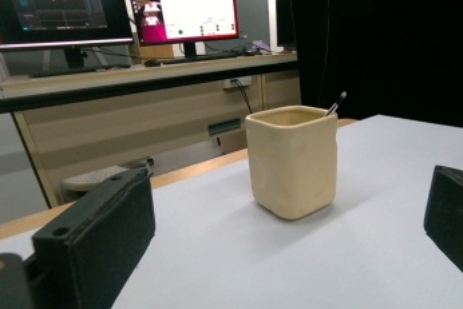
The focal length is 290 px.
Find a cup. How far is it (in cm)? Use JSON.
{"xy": [292, 161], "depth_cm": 28.6}
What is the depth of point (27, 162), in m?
1.148
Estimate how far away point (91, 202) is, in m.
0.071
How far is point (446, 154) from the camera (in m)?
0.454
